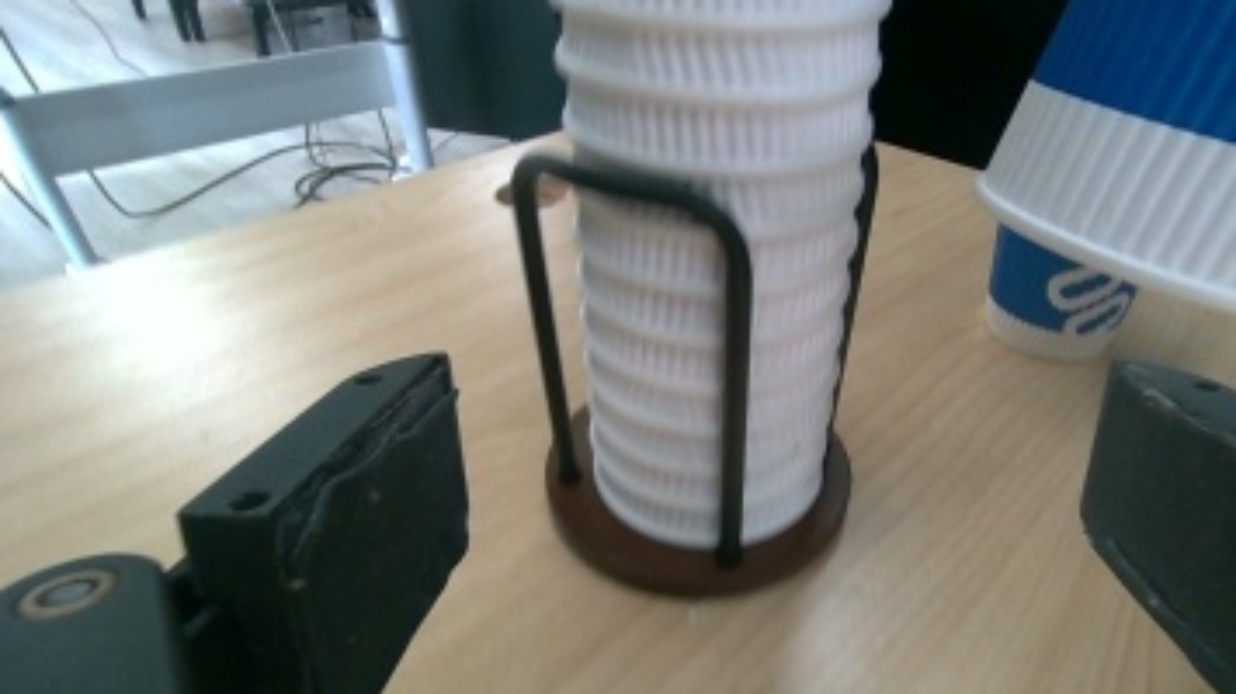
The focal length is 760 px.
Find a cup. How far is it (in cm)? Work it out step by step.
Pixel: (1057, 307)
Edge pixels: (989, 278), (1112, 334)
Span in the image = √((1112 − 989)² + (334 − 278)²) = 135 px
Physical span ≈ 6.0 cm
Distance from the camera = focal length × physical span ÷ span in the image = 760 × 6.0 ÷ 135 = 33.8 cm
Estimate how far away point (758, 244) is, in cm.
17.5
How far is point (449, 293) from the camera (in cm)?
37.7
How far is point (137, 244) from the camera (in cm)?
167.9
